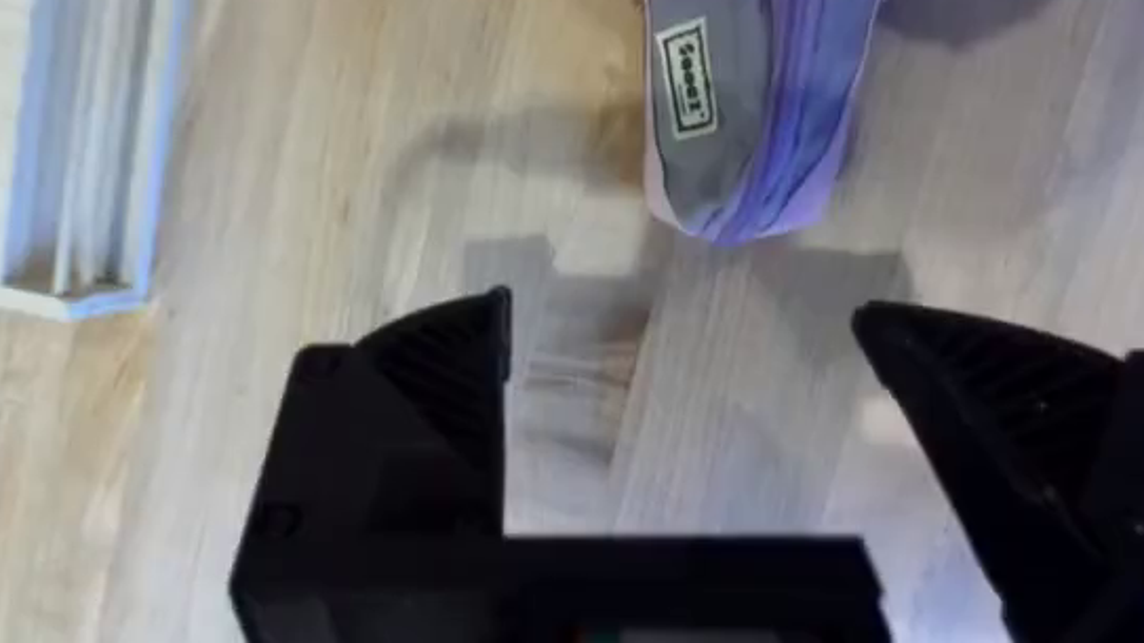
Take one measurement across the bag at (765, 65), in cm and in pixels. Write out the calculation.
True span: about 7.6 cm
Edges: (645, 65), (864, 65)
Span in pixels = 864 - 645 = 219 px
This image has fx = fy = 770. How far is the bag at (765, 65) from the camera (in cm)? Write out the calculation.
Depth = focal length * true span / span in pixels = 770 * 7.6 / 219 = 26.7 cm
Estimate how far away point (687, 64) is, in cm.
27.3
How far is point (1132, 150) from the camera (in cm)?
30.0
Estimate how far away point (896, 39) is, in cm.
31.2
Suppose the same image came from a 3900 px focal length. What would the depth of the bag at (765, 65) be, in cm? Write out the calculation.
Depth = focal length * true span / span in pixels = 3900 * 7.6 / 219 = 135.3 cm
